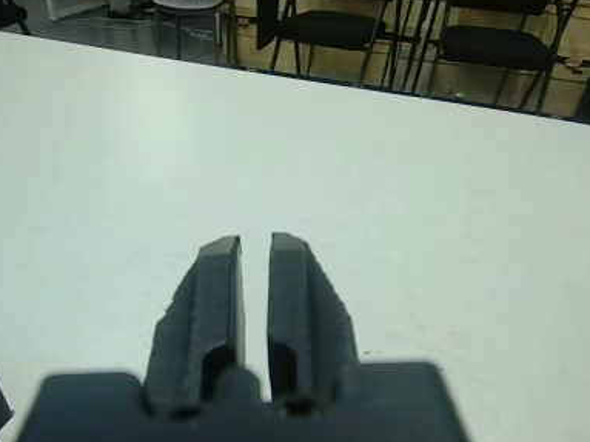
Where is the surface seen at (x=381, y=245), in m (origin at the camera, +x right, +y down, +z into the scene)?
(0.059, 0.018, 0.324)

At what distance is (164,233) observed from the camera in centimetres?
31.6

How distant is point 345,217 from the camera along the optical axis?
0.348 meters

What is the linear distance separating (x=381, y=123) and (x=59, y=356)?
387mm

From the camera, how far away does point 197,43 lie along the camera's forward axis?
10.283 ft

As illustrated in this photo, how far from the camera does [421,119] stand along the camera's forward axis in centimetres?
51.7

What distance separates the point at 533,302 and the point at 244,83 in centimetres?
41.6

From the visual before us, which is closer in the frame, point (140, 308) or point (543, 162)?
point (140, 308)

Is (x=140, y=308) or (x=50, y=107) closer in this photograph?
(x=140, y=308)

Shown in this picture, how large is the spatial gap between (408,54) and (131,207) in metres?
2.458

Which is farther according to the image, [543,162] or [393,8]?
[393,8]

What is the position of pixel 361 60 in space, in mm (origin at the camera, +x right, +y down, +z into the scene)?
(352, -862, 2616)

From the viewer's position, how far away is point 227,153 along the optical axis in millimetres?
424

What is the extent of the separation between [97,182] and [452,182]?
0.295 metres

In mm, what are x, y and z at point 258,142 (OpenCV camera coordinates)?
(-36, -75, 445)

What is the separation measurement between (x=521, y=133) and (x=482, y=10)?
84.35 inches

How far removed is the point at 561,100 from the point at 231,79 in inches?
96.13

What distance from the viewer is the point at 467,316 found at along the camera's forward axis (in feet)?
0.892

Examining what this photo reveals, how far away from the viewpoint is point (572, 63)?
95.94 inches

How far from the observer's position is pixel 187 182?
37.6 centimetres

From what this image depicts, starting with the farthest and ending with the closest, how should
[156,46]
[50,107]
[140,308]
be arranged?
[156,46], [50,107], [140,308]

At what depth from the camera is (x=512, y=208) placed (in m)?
0.375

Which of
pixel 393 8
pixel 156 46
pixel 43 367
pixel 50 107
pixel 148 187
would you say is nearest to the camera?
pixel 43 367
